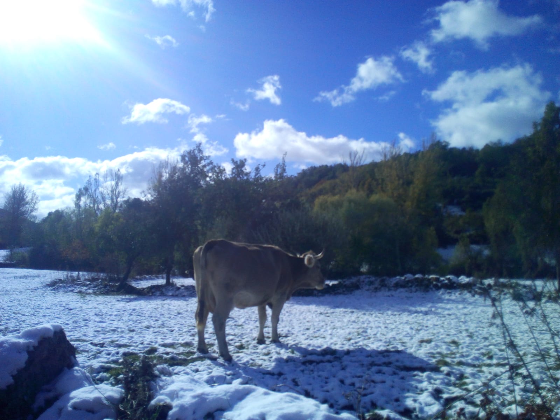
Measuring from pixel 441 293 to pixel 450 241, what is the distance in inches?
836

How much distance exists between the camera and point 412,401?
4.86 m

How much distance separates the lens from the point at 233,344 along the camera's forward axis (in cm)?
827

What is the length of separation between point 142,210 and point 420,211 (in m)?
24.2

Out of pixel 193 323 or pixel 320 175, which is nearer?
pixel 193 323

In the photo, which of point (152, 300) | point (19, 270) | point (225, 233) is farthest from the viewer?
point (19, 270)

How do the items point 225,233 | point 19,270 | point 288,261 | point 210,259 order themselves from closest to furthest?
point 210,259 → point 288,261 → point 225,233 → point 19,270

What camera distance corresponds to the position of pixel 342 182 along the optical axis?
43312 mm

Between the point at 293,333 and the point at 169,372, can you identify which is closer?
the point at 169,372

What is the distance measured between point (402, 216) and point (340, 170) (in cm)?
2886

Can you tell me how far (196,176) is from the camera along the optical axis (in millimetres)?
25812

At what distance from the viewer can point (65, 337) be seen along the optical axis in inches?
210

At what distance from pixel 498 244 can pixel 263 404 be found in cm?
312

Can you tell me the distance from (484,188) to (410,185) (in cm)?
748

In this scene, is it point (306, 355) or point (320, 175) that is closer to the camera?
point (306, 355)

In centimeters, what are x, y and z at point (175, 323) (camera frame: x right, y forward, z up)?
(-280, 1038, -305)

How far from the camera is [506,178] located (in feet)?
53.1

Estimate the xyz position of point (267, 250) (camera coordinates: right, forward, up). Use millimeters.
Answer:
(-277, 8406, -869)

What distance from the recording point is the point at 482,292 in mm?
4152

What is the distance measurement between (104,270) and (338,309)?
55.9ft

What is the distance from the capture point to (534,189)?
13992 millimetres

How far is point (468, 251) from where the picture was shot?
5.89 m

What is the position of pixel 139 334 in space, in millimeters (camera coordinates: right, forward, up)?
(-3139, 8633, -2772)
